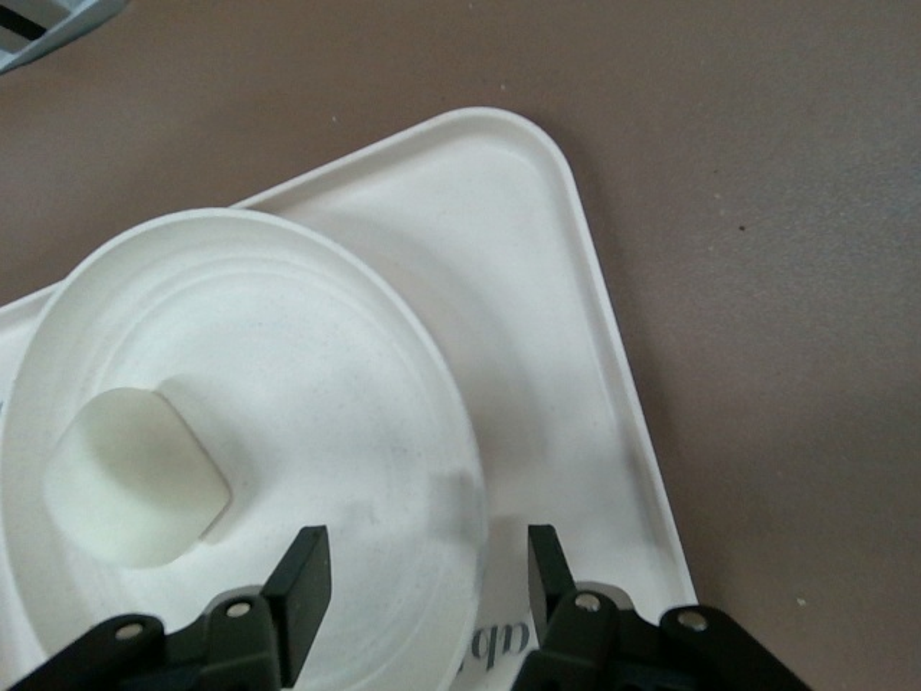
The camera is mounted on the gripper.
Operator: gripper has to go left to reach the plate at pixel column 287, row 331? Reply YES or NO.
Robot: YES
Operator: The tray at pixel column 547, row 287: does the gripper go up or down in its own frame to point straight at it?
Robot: Move the gripper up.
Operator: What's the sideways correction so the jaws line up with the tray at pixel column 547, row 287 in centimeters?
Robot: That's 3.8 cm right.
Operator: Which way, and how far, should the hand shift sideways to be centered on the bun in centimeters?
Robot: 9.5 cm left, approximately.
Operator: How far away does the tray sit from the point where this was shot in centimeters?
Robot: 17.8 cm or so.
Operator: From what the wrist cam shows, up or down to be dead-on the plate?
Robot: I'd say up.
